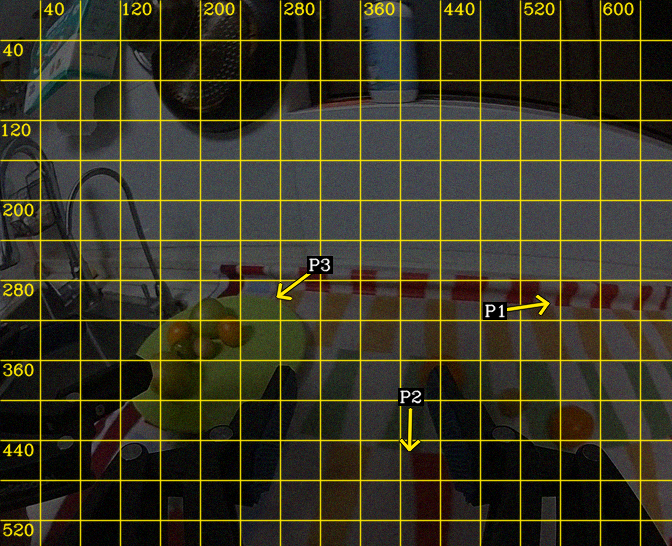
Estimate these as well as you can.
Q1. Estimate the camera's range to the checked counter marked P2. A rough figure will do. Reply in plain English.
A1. Maybe 232 millimetres.

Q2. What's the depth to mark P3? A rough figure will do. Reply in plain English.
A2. 459 millimetres from the camera.

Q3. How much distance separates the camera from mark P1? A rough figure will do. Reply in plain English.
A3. 365 millimetres, roughly.

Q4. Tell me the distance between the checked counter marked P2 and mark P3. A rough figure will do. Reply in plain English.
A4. Looks like 290 millimetres.

